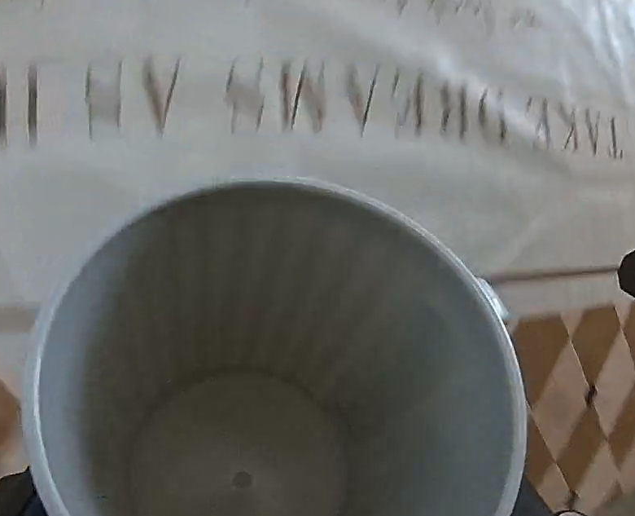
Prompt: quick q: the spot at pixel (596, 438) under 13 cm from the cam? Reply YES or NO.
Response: NO

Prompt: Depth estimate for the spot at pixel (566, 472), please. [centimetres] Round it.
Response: ~30 cm

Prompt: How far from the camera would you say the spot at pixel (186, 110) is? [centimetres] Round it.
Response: ~20 cm

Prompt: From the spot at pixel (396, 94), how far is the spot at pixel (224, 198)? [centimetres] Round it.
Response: ~17 cm

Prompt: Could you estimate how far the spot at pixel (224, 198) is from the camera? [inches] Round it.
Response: ~3 in

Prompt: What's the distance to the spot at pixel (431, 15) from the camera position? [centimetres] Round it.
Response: ~23 cm

